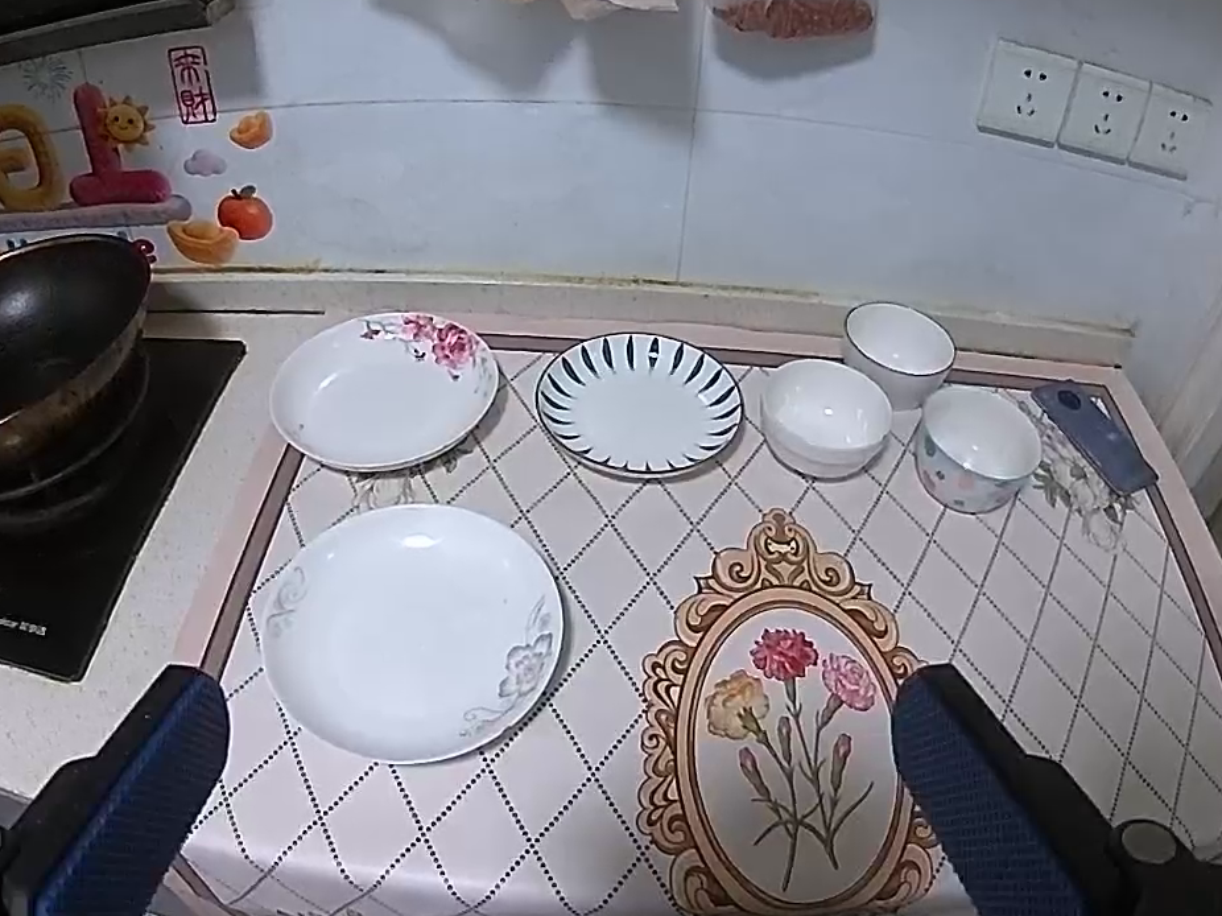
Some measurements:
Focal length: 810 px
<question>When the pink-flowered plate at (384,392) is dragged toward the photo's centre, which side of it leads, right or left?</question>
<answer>right</answer>
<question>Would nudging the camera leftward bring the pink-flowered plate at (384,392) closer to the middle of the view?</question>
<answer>yes</answer>
